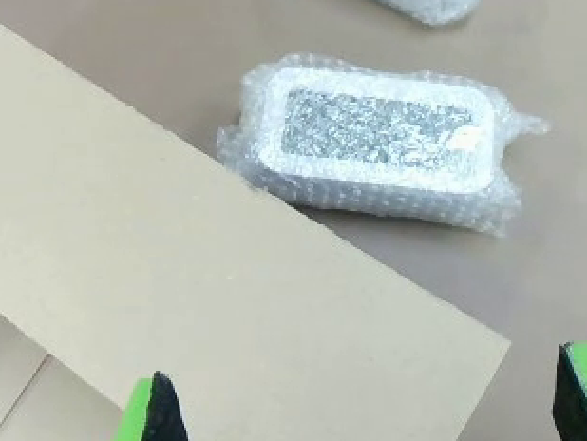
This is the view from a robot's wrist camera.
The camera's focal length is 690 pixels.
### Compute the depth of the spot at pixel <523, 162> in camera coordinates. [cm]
49.6 cm

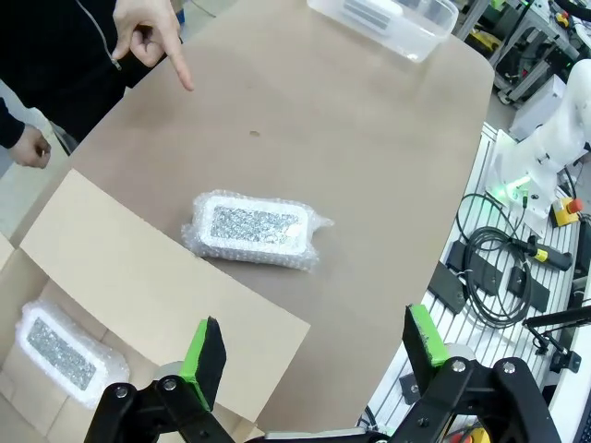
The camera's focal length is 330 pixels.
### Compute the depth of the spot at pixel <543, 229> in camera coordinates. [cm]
71.7 cm

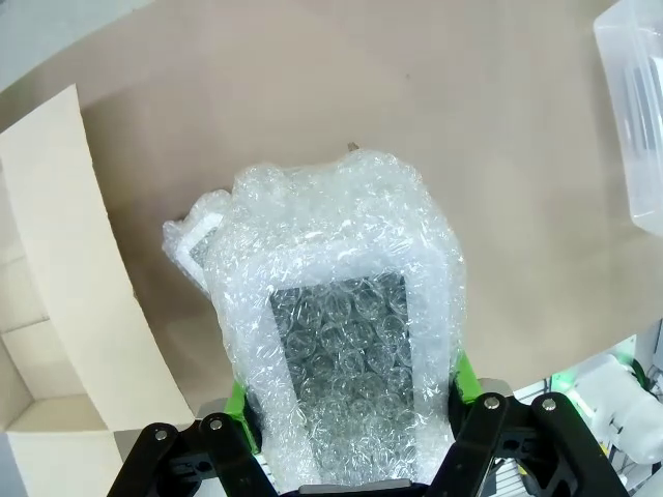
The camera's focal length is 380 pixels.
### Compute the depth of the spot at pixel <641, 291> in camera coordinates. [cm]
52.1 cm

